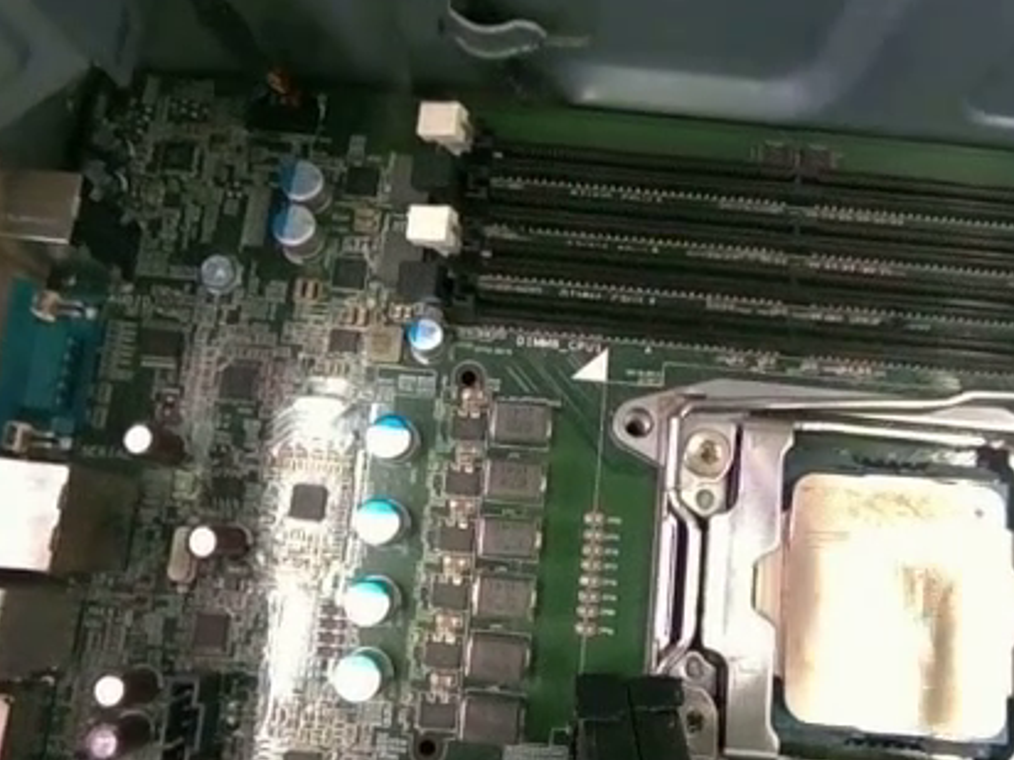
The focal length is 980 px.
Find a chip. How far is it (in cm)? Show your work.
Pixel: (522, 424)
Opposite edges: (491, 424), (552, 424)
Size in the image = 552 - 491 = 61 px
Real size ≈ 1.1 cm
Distance = focal length · real size / size in the image = 980 · 1.1 / 61 = 17.7 cm
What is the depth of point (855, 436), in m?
0.179
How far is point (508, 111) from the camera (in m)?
0.193
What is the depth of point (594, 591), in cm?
17.5
